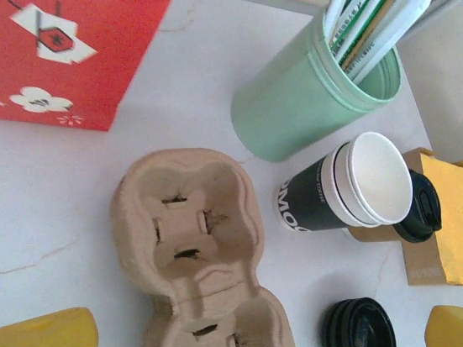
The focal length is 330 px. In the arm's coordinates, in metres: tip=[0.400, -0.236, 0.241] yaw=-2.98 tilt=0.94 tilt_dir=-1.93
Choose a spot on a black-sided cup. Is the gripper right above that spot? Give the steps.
Black-sided cup: pixel (322, 197)
Where the gripper would land: (109, 319)
Offset right in the picture ≈ 0.159 m
Offset up in the picture ≈ 0.107 m
Picture right, in the arm's axes = (cos(yaw), sin(yaw)) = (cos(-2.98), sin(-2.98)) = (-0.987, -0.161)
Picture up, in the arm's axes = (-sin(yaw), cos(yaw)) = (0.161, -0.987)
Move = offset right × picture right + offset up × picture up = 0.159 × (-0.987, -0.161) + 0.107 × (0.161, -0.987) = (-0.140, -0.131) m
New position = tip + move = (0.400, -0.236) + (-0.140, -0.131) = (0.260, -0.367) m
Distance to move = √((-0.140)² + (-0.131)²) = 0.192 m
Lined up (within 0.02 m)? 0.192 ≥ 0.02, so no
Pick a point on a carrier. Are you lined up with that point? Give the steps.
Carrier: pixel (204, 277)
Where the gripper would land: (109, 319)
Offset right in the picture ≈ 0.046 m
Offset up in the picture ≈ 0.028 m
Picture right, in the arm's axes = (cos(yaw), sin(yaw)) = (cos(-2.98), sin(-2.98)) = (-0.987, -0.161)
Picture up, in the arm's axes = (-sin(yaw), cos(yaw)) = (0.161, -0.987)
Move = offset right × picture right + offset up × picture up = 0.046 × (-0.987, -0.161) + 0.028 × (0.161, -0.987) = (-0.041, -0.035) m
New position = tip + move = (0.400, -0.236) + (-0.041, -0.035) = (0.359, -0.271) m
Distance to move = √((-0.041)² + (-0.035)²) = 0.054 m
Lined up (within 0.02 m)? 0.054 ≥ 0.02, so no
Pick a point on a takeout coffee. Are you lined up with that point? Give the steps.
Takeout coffee: pixel (421, 208)
Where the gripper would land: (109, 319)
Offset right in the picture ≈ 0.296 m
Offset up in the picture ≈ 0.113 m
Picture right, in the arm's axes = (cos(yaw), sin(yaw)) = (cos(-2.98), sin(-2.98)) = (-0.987, -0.161)
Picture up, in the arm's axes = (-sin(yaw), cos(yaw)) = (0.161, -0.987)
Move = offset right × picture right + offset up × picture up = 0.296 × (-0.987, -0.161) + 0.113 × (0.161, -0.987) = (-0.274, -0.159) m
New position = tip + move = (0.400, -0.236) + (-0.274, -0.159) = (0.126, -0.395) m
Distance to move = √((-0.274)² + (-0.159)²) = 0.317 m
Lined up (within 0.02 m)? 0.317 ≥ 0.02, so no
